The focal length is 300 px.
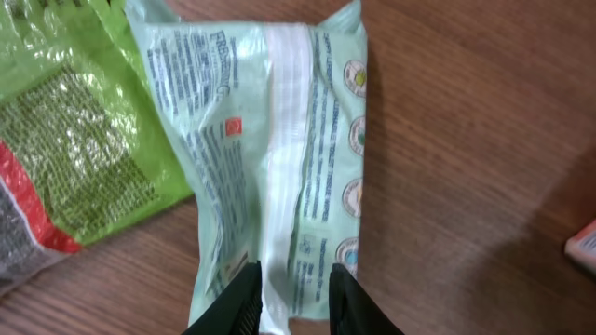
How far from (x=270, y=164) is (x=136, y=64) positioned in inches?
2.58

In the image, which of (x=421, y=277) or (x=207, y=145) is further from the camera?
(x=421, y=277)

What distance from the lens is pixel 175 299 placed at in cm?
13.6

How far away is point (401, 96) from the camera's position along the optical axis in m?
0.127

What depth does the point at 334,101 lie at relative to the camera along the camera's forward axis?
106mm

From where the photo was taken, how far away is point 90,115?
11.5 cm

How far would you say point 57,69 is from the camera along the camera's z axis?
111mm

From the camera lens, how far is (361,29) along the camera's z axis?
111mm

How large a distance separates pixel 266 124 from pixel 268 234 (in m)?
0.040

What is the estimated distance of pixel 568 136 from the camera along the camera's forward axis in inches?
5.05

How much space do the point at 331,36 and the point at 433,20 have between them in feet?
0.164

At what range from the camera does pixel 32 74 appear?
0.111 metres

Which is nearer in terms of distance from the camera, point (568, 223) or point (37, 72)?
point (37, 72)

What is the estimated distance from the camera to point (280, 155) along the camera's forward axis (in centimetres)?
10.9

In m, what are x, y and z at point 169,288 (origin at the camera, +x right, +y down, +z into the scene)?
(-0.056, 0.055, 0.135)

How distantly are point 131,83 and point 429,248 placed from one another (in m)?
0.142

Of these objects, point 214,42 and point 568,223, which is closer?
point 214,42

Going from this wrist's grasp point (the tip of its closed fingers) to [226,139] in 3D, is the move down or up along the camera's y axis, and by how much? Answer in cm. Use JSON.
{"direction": "up", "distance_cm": 4.4}

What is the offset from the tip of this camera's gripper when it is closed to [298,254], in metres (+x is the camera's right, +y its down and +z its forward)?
(0.001, -0.002, 0.019)

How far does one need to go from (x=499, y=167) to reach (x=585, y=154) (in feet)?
0.121

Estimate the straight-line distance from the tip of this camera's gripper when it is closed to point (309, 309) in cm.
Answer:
3.0

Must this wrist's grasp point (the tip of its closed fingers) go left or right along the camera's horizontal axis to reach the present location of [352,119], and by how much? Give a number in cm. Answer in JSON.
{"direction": "right", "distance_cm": 2.1}

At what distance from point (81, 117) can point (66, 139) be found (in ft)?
0.033

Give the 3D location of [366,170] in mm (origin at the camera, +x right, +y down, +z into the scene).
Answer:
(31, 2, 130)

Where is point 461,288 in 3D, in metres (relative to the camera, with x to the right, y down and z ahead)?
(0.075, 0.055, 0.135)
